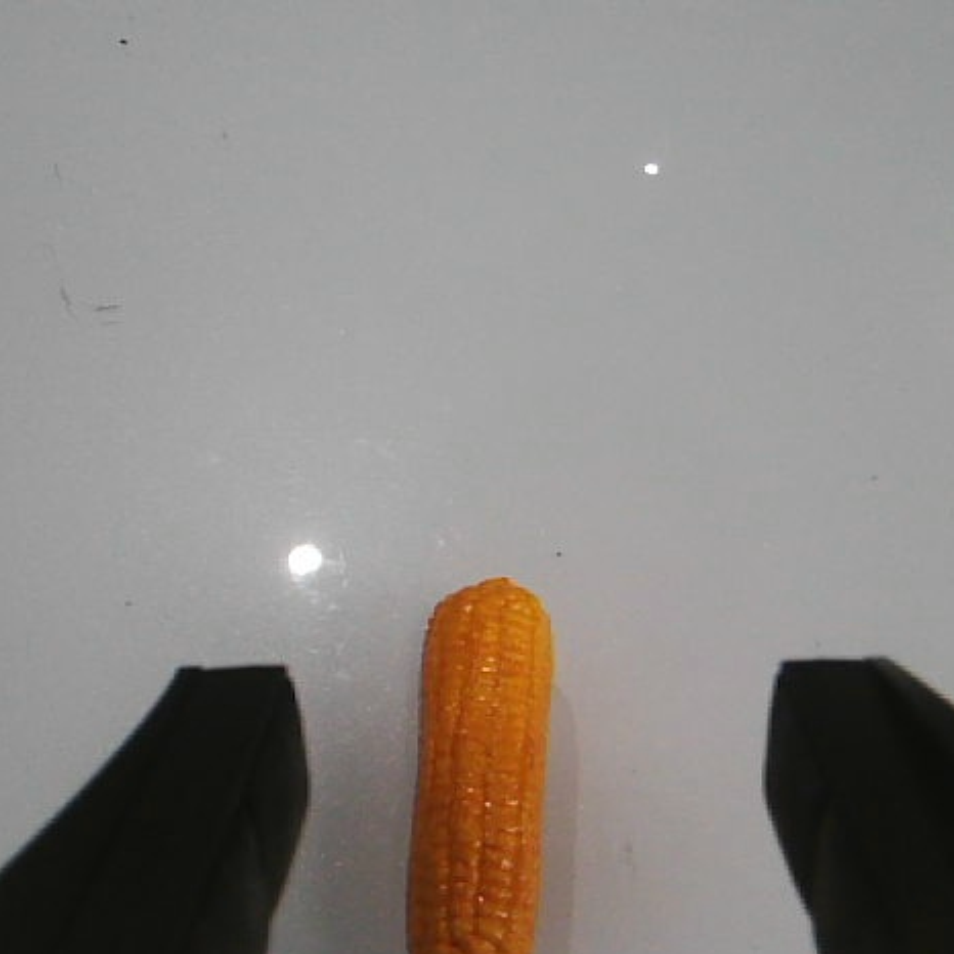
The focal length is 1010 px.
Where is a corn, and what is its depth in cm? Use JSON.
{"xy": [488, 660], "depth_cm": 31.9}
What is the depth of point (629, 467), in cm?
41.9
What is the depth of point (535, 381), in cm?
44.6
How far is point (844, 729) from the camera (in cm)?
10.0
